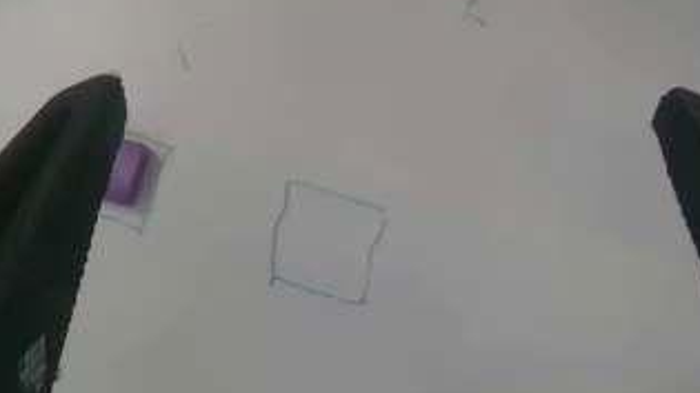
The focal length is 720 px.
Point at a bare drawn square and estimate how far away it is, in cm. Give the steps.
Position in the image: (330, 227)
Opposite edges: (313, 291), (339, 195)
Apparent size = √((339 - 313)² + (291 - 195)²) = 99 px
Actual size ≈ 4.7 cm
Distance = focal length · actual size / apparent size = 720 · 4.7 / 99 = 34.2 cm
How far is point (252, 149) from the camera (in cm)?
35.1
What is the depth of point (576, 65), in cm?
36.4
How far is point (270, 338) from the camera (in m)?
0.34
